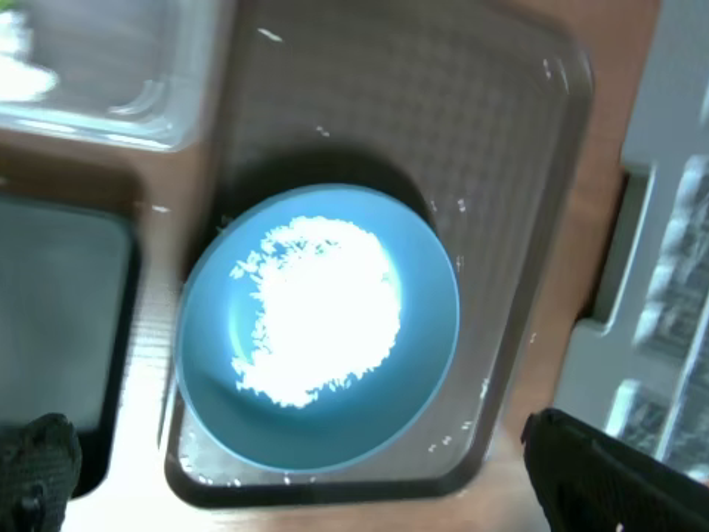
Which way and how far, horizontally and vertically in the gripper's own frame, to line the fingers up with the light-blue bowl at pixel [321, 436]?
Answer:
Go 1.9 centimeters right and 21.1 centimeters down.
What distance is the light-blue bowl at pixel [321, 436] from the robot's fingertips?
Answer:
29.6 centimeters from the fingertips.
